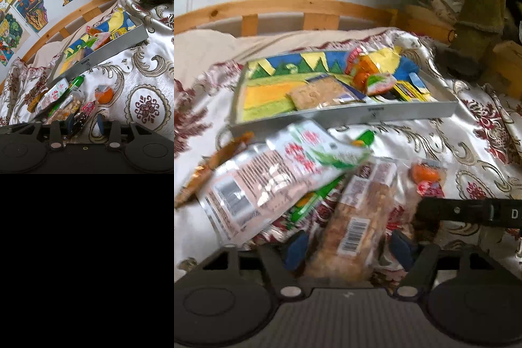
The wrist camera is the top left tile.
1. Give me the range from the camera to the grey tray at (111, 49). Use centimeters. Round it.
Looks like 21 centimeters.
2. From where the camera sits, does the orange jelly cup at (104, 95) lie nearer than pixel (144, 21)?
Yep
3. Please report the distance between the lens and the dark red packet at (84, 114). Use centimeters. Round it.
About 15 centimeters from the camera.
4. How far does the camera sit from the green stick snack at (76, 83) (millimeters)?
About 228 millimeters from the camera.
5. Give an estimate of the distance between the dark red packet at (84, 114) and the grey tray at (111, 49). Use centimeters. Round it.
About 15 centimeters, straight-line.
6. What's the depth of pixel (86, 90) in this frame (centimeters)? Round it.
Looks like 22 centimeters.
